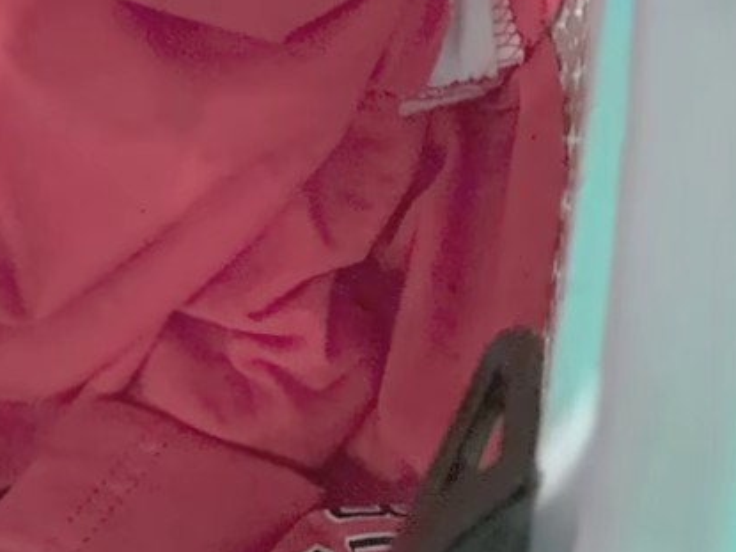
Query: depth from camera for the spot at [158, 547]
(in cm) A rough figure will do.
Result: About 20 cm
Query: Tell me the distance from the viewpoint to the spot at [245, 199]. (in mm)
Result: About 175 mm
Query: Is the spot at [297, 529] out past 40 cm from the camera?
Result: No
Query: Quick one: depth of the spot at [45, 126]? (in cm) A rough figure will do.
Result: About 17 cm
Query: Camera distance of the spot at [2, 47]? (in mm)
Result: About 169 mm
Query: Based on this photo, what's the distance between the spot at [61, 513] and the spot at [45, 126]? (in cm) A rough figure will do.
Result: About 8 cm
